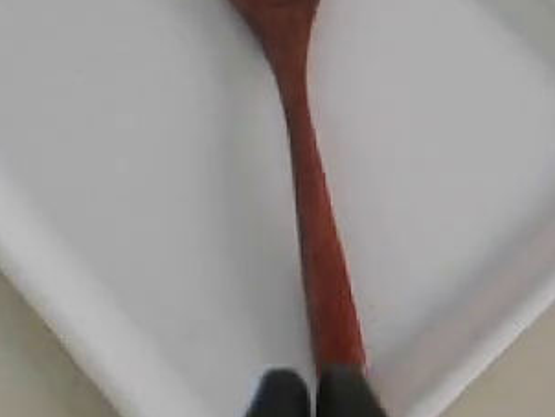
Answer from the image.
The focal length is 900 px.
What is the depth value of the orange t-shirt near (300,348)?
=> I don't see any orange t-shirt in this image.
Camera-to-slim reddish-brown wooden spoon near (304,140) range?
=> Around 29.9 centimeters.
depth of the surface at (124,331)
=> 28.6 centimeters, roughly.
